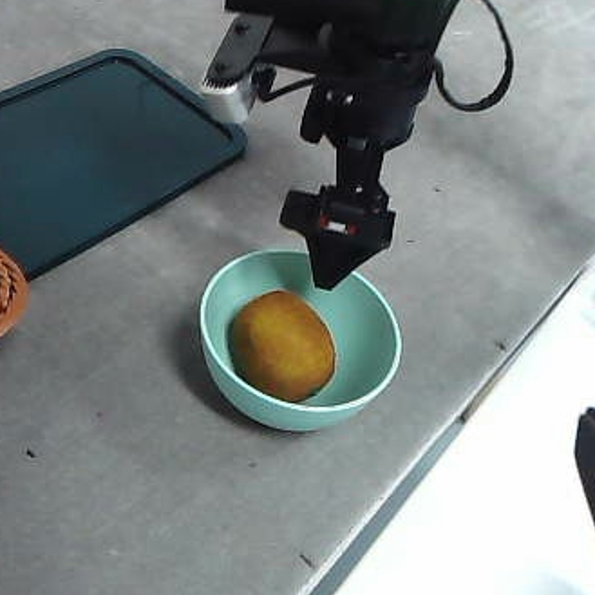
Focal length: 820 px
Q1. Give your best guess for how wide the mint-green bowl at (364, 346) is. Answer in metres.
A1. 0.119 metres wide.

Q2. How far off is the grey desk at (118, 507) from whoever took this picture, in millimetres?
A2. About 434 millimetres.

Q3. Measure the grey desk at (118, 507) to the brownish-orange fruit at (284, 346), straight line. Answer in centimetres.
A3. Around 12.6 centimetres.

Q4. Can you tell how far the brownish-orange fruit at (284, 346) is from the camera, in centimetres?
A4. That's 47.9 centimetres.

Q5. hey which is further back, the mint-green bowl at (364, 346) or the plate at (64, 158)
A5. Probably the plate.

